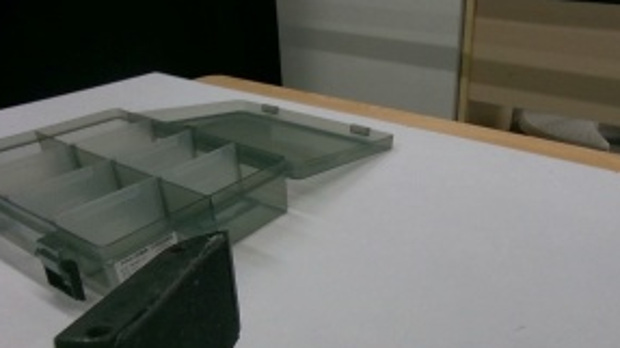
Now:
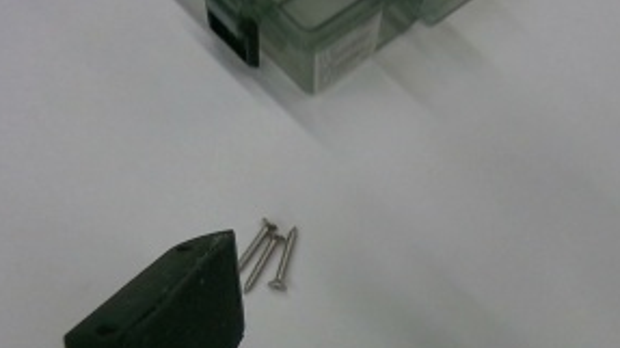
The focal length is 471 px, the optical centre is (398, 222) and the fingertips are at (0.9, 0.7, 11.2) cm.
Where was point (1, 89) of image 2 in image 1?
out of view
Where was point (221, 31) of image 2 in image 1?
[54, 280]
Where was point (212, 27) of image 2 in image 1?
[50, 281]
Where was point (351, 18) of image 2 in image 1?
[145, 238]
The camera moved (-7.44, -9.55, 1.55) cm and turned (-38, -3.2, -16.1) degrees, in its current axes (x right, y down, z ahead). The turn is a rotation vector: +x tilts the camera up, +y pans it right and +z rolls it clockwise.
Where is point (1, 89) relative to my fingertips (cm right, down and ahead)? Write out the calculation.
Match in image 1: out of view, so can't triangulate
Estimated depth ≈ 17.8 cm
Right of the camera ≈ -15.2 cm
Down from the camera ≈ -5.1 cm
Offset = (right, down, depth) - fingertips = (-15.2, -5.1, 17.8) - (0.9, 0.7, 11.2) = (-16.1, -5.8, 6.6) cm
Would closing now pinch that exact spot? no
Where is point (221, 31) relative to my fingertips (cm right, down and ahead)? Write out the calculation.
Match in image 1: (54, 280)
Lens distortion: small
With the camera's turn undone = (54, 280) rotated by (38, 3.2, 16.1) degrees = (65, -177)
Parallax in y = -177 - 31 = -208 px
Pixels from centre = -177 - 222 = -399 px
Depth = (focal length × move down - pixels from centre × move ahead) / parallax = (471 × (-9.55) - (-399) × 1.55) / (-208) = (-4498.05 - (-618.45)) / (-208) = -3879.6 / (-208) = 18.7 cm
Right of the camera = (x - centre x) × depth / focal length = (221 - 398) × 18.7 / 471 = -7.0 cm
Down from the camera = (y - centre y) × depth / focal length = (31 - 222) × 18.7 / 471 = -7.6 cm
Offset = (right, down, depth) - fingertips = (-7.0, -7.6, 18.7) - (0.9, 0.7, 11.2) = (-7.9, -8.3, 7.5) cm
Would closing now pinch that exact spot? no
